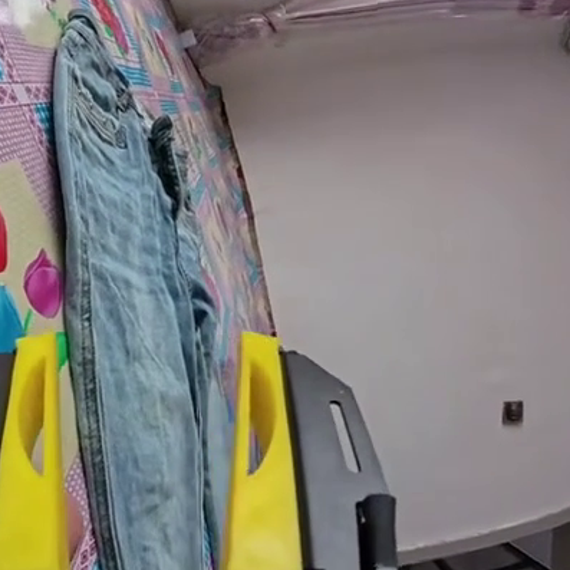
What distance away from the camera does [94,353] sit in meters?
0.247

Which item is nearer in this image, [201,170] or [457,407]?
[201,170]

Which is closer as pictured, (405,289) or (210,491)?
(210,491)

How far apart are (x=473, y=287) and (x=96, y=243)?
1.688 meters

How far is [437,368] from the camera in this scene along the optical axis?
64.73 inches

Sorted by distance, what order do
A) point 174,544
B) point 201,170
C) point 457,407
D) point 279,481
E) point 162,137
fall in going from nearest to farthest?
point 279,481 → point 174,544 → point 162,137 → point 201,170 → point 457,407

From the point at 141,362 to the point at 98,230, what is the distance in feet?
0.412

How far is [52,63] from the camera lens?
0.318 meters

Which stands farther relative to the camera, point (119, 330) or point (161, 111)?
point (161, 111)

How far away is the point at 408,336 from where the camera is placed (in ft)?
5.503

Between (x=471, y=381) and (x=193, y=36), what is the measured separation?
1844mm

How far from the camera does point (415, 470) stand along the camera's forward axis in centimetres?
154.9

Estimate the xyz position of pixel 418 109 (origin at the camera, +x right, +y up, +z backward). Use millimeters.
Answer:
(668, 820, -1851)

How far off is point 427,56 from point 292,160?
914 mm

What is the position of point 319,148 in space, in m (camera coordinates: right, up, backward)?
(0.182, 0.630, -1.883)

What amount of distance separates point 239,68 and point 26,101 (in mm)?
2018

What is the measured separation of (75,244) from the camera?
0.856 ft

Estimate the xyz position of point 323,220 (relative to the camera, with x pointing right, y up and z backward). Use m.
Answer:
(0.176, 0.283, -1.815)

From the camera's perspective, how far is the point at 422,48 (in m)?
1.896

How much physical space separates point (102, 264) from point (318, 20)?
1897mm

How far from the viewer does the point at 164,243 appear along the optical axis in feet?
1.588

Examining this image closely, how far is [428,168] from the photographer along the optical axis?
180.4 centimetres

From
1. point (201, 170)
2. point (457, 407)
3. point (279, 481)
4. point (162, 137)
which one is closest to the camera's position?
point (279, 481)
